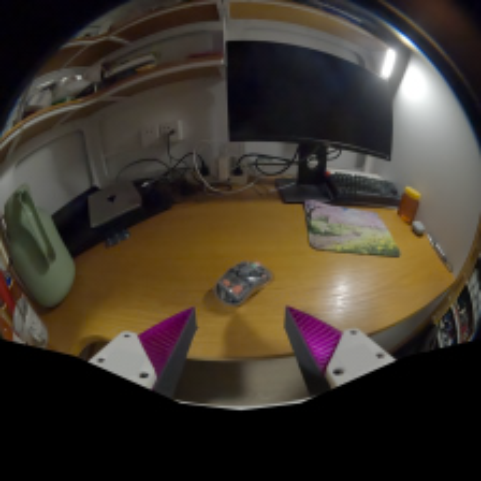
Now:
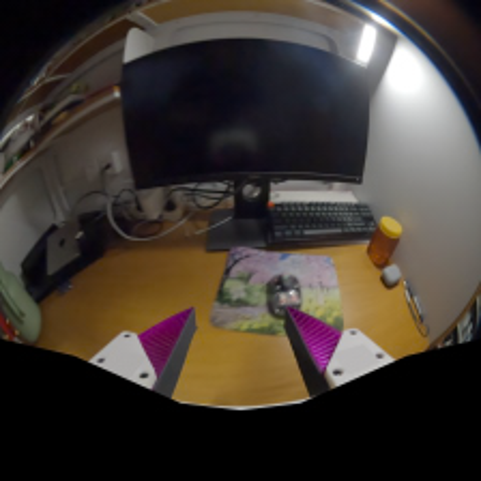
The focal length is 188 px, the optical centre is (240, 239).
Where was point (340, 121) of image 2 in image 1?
[376, 115]
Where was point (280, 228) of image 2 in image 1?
[340, 188]
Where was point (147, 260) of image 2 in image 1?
[228, 209]
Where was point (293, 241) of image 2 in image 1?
[349, 199]
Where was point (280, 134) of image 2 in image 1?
[343, 118]
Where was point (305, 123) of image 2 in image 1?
[357, 114]
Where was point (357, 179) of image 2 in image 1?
[387, 157]
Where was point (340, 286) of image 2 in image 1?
[388, 229]
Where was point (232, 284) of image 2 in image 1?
[317, 223]
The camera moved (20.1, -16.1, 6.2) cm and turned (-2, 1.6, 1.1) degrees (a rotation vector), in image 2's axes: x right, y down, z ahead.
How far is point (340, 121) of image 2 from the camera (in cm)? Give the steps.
Match in image 1: (376, 115)
Lens distortion: too large to triangulate
Estimated depth: about 30.2 cm
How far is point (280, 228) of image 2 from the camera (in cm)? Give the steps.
Match in image 1: (340, 188)
Lens distortion: too large to triangulate
Estimated depth: about 46.2 cm
